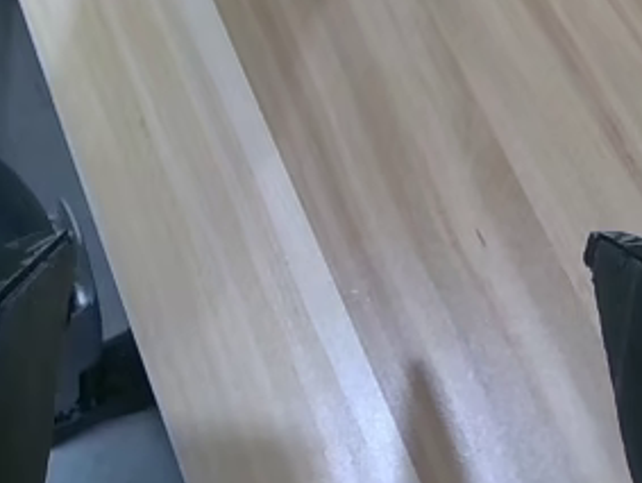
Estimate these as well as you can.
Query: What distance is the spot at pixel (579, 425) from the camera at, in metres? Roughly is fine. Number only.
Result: 0.22
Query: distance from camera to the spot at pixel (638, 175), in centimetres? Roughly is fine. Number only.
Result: 24
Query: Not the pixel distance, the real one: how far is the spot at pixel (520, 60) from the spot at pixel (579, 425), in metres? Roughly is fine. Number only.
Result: 0.10
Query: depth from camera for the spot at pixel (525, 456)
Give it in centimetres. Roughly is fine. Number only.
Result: 22
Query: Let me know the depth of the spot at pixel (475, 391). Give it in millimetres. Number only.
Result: 224
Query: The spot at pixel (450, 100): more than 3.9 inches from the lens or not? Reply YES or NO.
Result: YES.
